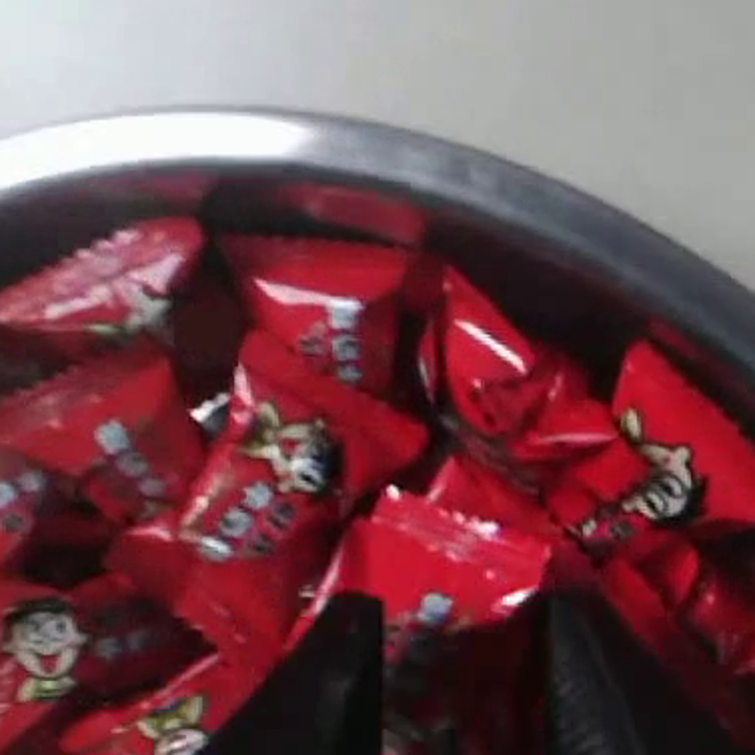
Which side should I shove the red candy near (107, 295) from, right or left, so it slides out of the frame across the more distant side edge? Left.
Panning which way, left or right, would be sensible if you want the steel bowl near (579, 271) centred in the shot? Right.
